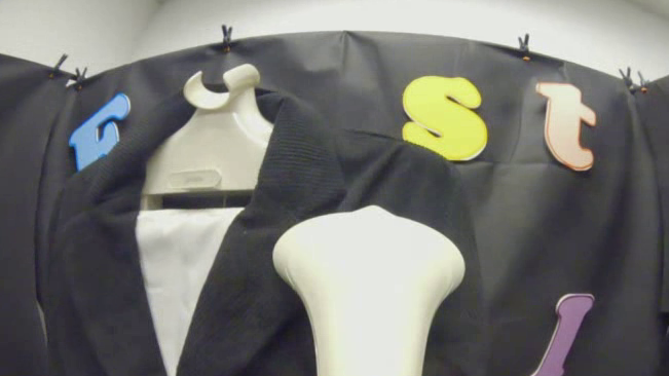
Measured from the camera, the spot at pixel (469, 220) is 242 millimeters away.
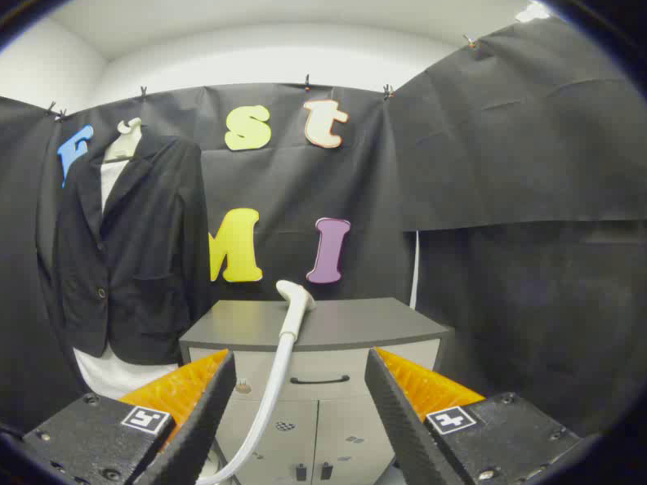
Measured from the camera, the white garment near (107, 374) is 400 millimeters away.
